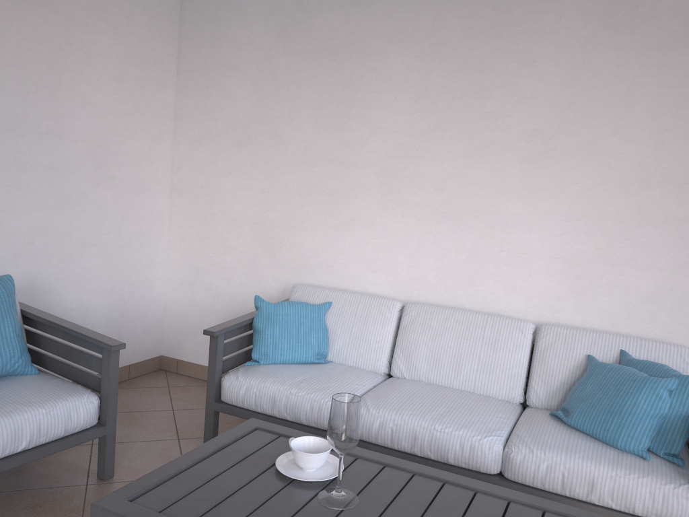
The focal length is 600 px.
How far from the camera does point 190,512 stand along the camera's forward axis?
1.49 m

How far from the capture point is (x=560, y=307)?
2946mm

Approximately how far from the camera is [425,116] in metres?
3.18

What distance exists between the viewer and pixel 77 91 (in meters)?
3.20

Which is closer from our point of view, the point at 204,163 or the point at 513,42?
the point at 513,42

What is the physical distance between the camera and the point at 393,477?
1.77 m

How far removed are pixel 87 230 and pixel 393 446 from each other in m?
2.10

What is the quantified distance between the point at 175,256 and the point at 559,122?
2.49 m

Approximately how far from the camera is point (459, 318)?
2954 millimetres

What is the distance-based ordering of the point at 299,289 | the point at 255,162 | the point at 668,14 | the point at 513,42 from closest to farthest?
1. the point at 668,14
2. the point at 513,42
3. the point at 299,289
4. the point at 255,162

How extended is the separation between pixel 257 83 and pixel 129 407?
6.66ft

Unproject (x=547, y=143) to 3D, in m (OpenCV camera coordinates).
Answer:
(0.99, -0.57, 2.93)

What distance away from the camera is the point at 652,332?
2.78 metres

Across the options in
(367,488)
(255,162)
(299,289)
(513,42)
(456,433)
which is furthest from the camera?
(255,162)

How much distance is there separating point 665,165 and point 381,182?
1.39 meters

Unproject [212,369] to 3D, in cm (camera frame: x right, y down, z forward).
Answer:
(-63, 53, 286)

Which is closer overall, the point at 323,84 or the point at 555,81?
the point at 555,81

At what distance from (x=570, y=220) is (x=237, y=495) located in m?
2.08

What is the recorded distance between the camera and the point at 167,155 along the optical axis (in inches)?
152

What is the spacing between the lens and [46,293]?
10.4 ft

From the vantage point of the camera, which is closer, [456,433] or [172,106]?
[456,433]

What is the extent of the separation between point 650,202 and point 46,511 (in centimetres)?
286

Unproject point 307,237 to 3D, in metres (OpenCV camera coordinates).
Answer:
(-0.22, -0.13, 3.52)
